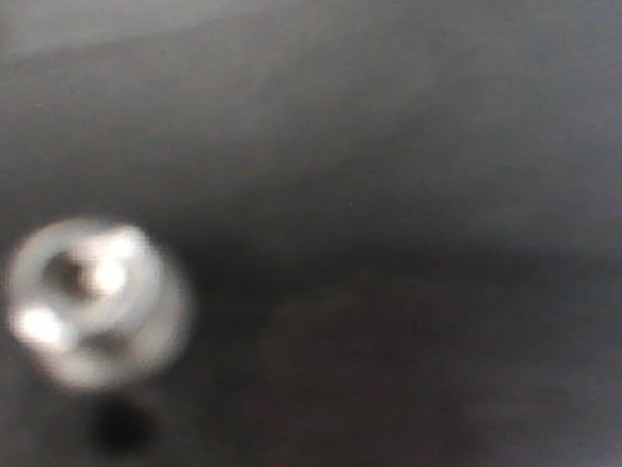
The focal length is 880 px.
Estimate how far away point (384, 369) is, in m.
0.123
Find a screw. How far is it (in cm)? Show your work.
Location: (98, 300)
Edge pixels: (35, 356), (160, 247)
Apparent size = √((160 - 35)² + (356 - 247)²) = 166 px
Real size ≈ 2.5 cm
Depth = focal length × real size / apparent size = 880 × 2.5 / 166 = 13.3 cm
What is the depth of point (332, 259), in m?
0.133
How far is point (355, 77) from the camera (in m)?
0.154
